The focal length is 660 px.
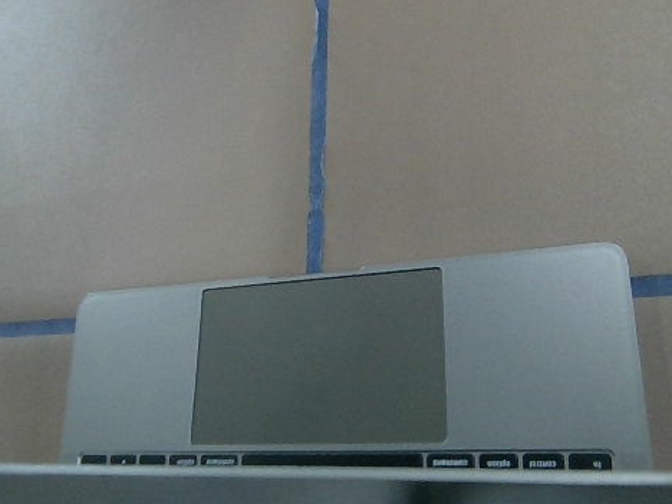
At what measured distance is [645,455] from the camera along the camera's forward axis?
0.271 meters

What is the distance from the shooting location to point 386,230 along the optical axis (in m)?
0.357

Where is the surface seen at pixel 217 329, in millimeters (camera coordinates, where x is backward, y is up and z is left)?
(-363, -43, 65)

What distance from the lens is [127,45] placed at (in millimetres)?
477

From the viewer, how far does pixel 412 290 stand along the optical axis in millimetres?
331

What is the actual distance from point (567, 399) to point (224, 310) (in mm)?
183

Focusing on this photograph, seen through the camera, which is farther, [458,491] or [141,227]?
[141,227]

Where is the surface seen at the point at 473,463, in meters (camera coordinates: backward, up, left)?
(-0.293, -0.094, -0.061)

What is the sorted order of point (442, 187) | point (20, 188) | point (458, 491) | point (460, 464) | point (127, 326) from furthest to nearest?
point (20, 188), point (127, 326), point (442, 187), point (460, 464), point (458, 491)

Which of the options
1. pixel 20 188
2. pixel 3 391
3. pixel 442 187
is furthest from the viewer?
pixel 20 188

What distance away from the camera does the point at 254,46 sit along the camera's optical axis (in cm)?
43.3

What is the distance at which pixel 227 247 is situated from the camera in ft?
1.278

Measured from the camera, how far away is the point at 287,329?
34.8 centimetres

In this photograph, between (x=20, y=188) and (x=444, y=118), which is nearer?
(x=444, y=118)

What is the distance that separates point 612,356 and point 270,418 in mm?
165

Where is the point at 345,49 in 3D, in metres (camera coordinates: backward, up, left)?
(-0.407, 0.122, -0.006)

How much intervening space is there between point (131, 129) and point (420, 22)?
20.1 cm

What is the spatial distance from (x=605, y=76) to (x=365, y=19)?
14.7cm

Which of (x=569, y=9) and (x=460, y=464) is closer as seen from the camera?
(x=460, y=464)

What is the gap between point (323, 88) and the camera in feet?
1.323

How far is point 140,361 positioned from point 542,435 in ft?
0.720

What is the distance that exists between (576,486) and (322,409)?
0.722 ft

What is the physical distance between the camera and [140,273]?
406 millimetres
